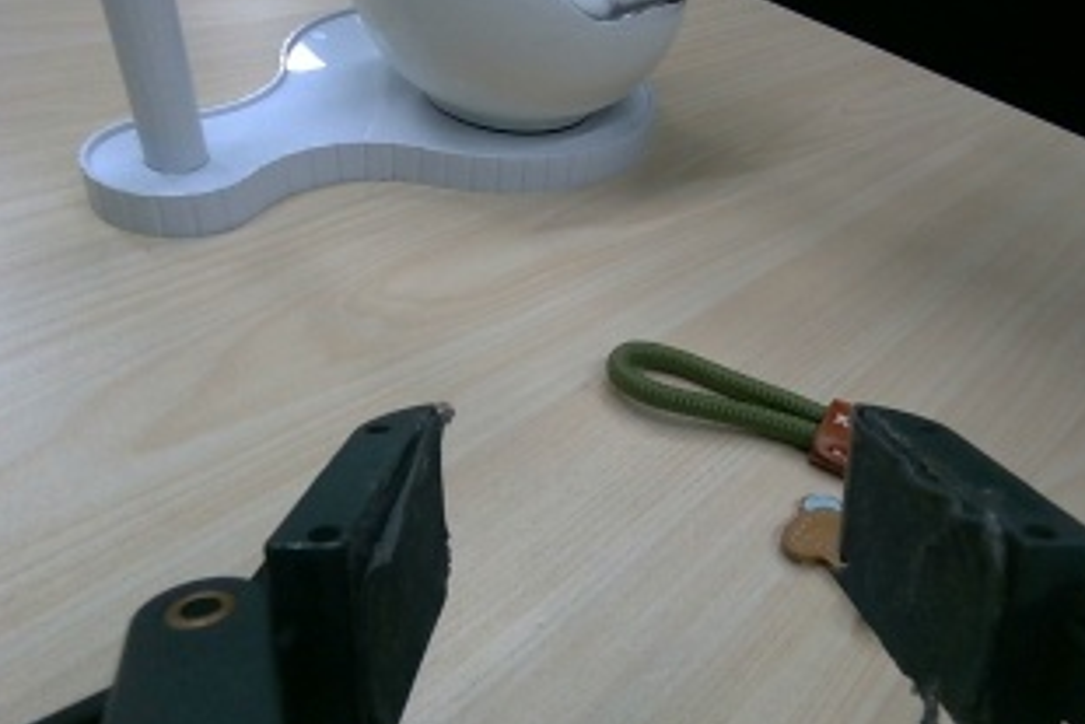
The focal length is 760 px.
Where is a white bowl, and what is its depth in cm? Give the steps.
Pixel: (516, 61)
Edges: (386, 59), (659, 59)
Apparent size = 659 − 386 = 273 px
Actual size ≈ 10.4 cm
Depth = focal length × actual size / apparent size = 760 × 10.4 / 273 = 29.0 cm
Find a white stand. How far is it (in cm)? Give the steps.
Pixel: (183, 169)
Edges: (133, 107), (615, 172)
Apparent size = √((615 − 133)² + (172 − 107)²) = 486 px
Actual size ≈ 17.7 cm
Depth = focal length × actual size / apparent size = 760 × 17.7 / 486 = 27.7 cm
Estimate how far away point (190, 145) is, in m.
0.250
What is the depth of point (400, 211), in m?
0.281
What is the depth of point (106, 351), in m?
0.208
